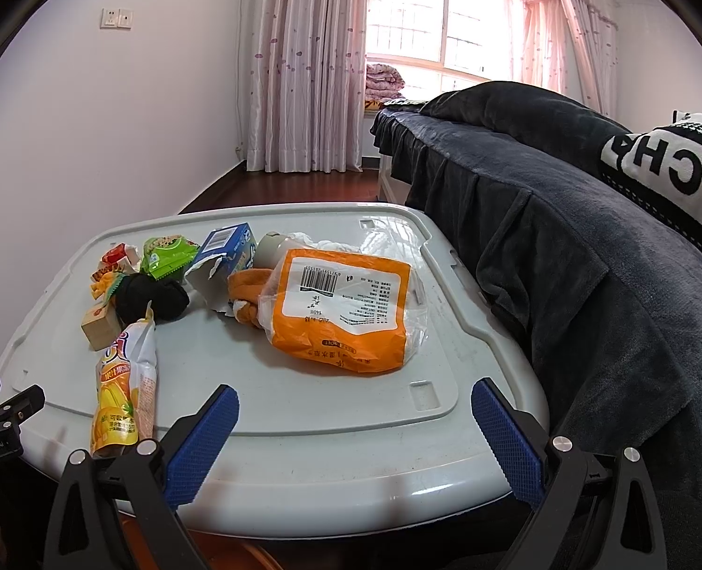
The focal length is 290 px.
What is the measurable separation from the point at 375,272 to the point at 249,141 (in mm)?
1987

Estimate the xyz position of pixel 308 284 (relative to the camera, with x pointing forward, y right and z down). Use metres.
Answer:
(0.229, -0.034, 0.000)

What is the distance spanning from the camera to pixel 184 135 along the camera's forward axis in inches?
42.40

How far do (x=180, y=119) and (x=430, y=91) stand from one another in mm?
2160

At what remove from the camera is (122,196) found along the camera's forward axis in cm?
73.4

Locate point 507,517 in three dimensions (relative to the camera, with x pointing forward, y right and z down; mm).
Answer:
(127, 107, 157)

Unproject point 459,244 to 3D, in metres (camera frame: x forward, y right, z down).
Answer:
(0.369, 0.145, -0.056)

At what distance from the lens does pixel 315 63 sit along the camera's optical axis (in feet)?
4.783

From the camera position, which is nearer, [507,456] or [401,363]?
[507,456]

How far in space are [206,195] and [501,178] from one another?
5.046 feet

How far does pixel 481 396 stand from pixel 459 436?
0.333 ft

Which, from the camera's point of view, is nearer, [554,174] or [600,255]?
[600,255]

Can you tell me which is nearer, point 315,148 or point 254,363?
point 254,363

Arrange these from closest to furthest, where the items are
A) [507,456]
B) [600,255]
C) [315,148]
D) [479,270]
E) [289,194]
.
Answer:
1. [507,456]
2. [600,255]
3. [479,270]
4. [289,194]
5. [315,148]

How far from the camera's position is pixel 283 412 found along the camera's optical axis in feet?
0.607

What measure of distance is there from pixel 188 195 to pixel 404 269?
1371mm

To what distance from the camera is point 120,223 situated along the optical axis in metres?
0.743

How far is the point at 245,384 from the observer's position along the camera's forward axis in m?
0.202

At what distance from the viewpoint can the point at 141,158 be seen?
803mm

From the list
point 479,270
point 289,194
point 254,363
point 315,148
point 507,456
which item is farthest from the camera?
point 315,148

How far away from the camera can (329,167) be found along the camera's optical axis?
6.355 feet

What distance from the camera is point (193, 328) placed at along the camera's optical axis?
247 mm

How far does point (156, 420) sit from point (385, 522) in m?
0.177
